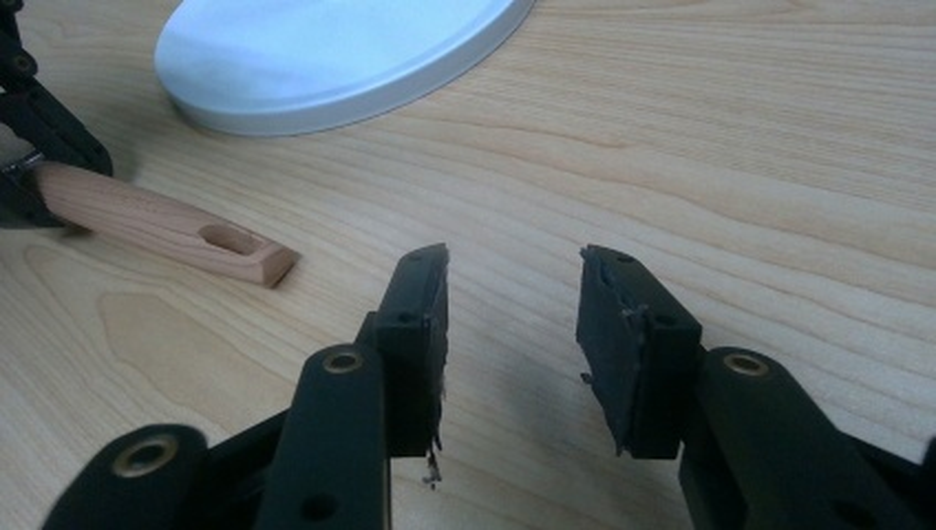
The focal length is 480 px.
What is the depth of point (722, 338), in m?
0.122
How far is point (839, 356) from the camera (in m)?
0.114
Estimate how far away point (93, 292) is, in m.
0.178
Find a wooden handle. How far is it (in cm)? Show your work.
Pixel: (96, 202)
Edges: (151, 251), (170, 199)
Apparent size = sqrt((170 - 151)**2 + (251 - 199)**2) = 55 px
Real size ~ 1.9 cm
Distance from the camera = focal length * real size / apparent size = 480 * 1.9 / 55 = 16.6 cm
